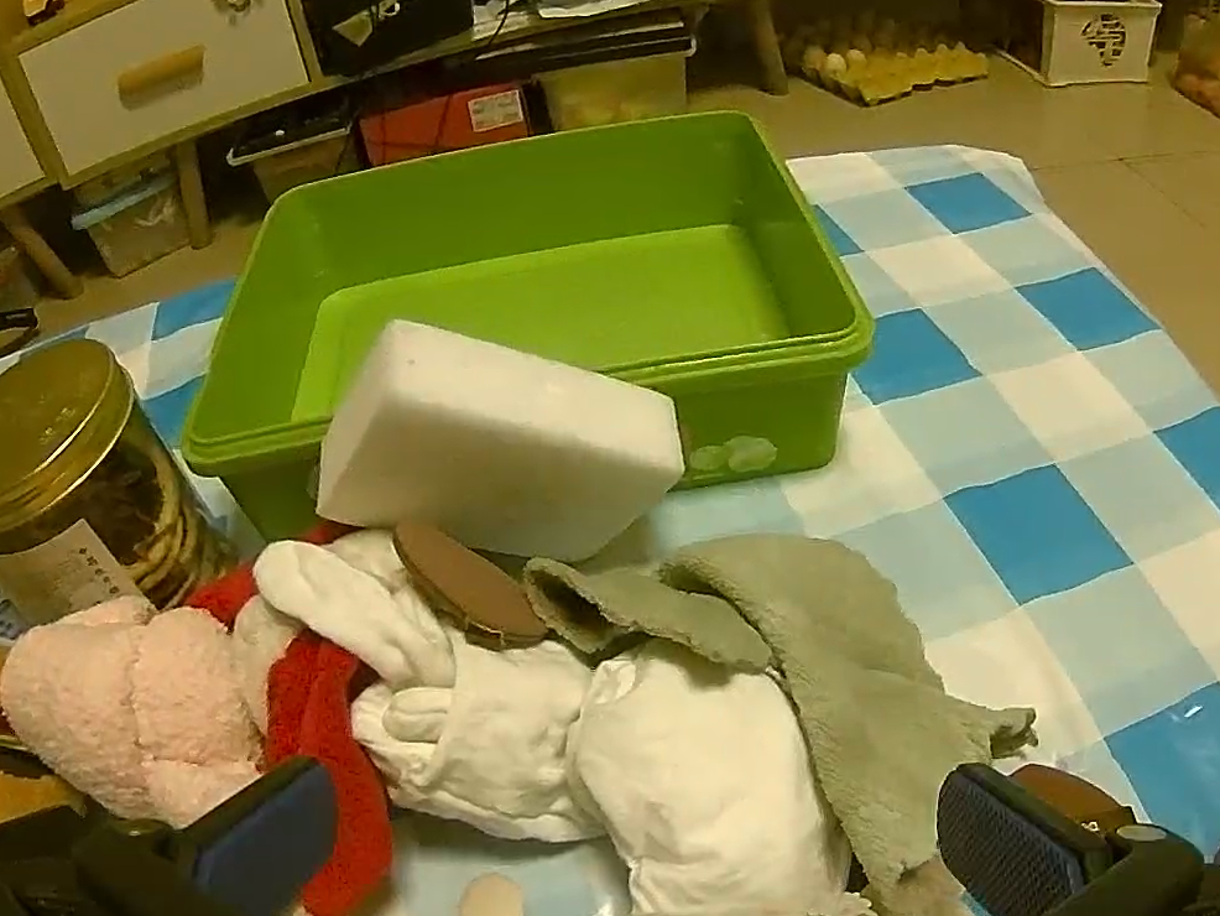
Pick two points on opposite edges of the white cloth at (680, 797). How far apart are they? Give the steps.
Real size ≈ 5.5 cm
Endpoints: (606, 827), (806, 747)
Size in pixels = sqrt((806 - 606)^2 + (827 - 747)^2) = 215 px
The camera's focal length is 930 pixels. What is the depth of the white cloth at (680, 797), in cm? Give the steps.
Distance = focal length * real size / size in pixels = 930 * 5.5 / 215 = 23.8 cm
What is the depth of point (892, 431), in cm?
36.3
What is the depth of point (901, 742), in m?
0.23
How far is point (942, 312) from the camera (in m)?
0.41
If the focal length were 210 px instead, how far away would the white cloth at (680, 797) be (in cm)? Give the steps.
Distance = focal length * real size / size in pixels = 210 * 5.5 / 215 = 5.4 cm
